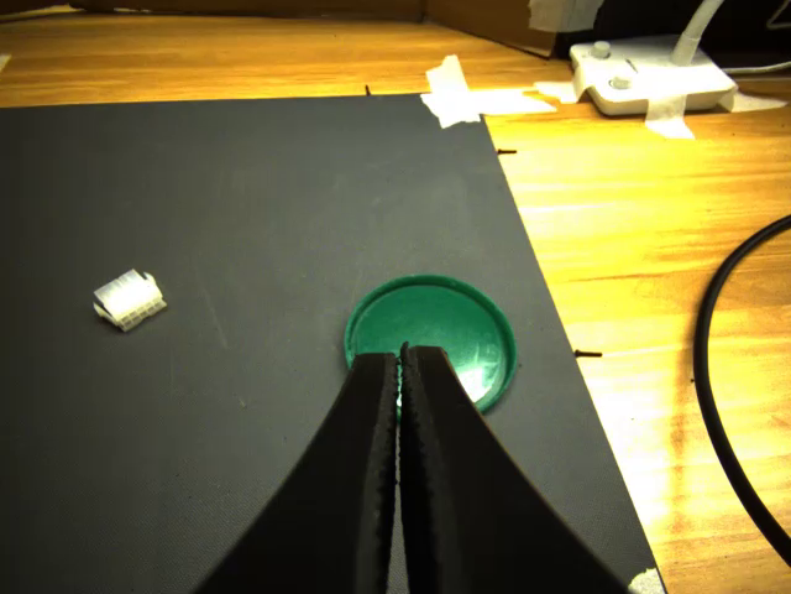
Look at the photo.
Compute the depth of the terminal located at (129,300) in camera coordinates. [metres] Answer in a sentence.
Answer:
The distance from the camera to the terminal located at (129,300) is 0.334 m.
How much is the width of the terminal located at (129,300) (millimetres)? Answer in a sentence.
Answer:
The width across the terminal located at (129,300) works out to 27 mm.
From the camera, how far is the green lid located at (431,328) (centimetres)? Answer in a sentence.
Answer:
The distance from the camera to the green lid located at (431,328) is 33.5 cm.
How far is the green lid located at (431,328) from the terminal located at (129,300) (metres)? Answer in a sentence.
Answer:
A straight line from the green lid located at (431,328) to the terminal located at (129,300) would be 0.135 m long.
